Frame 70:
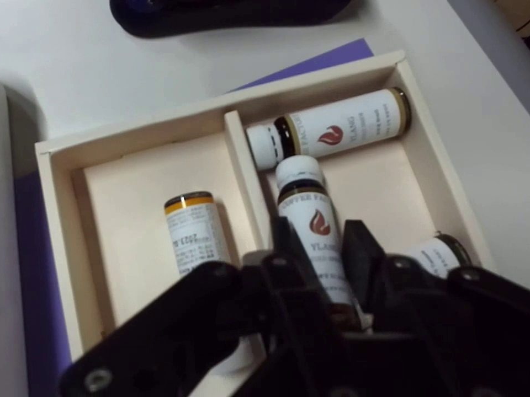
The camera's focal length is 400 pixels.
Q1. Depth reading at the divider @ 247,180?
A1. It's roughly 7.8 in from the lens.

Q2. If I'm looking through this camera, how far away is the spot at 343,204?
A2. Roughly 8.3 in from the viewpoint.

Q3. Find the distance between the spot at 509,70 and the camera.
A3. It's roughly 9.4 in from the lens.

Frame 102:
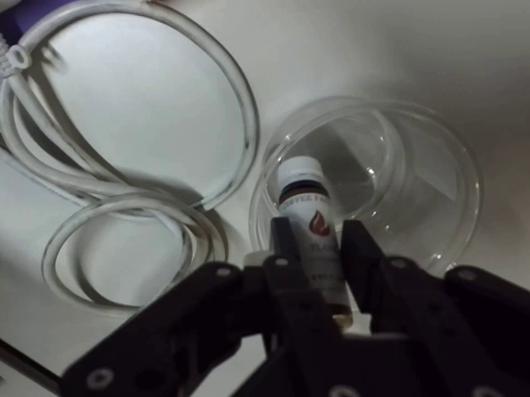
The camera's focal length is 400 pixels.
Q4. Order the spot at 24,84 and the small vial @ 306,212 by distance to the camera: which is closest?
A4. That's the small vial @ 306,212.

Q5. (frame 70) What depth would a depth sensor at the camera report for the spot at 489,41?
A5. Looks like 9.5 in.

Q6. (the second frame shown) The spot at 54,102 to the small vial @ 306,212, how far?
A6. Somewhere around 6.6 in.

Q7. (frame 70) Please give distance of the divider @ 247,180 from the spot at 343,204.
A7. Just about 2.0 in.

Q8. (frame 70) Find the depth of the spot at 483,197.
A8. About 8.6 in from the camera.

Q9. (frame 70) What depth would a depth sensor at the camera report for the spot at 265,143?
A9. I'd say 7.8 in.

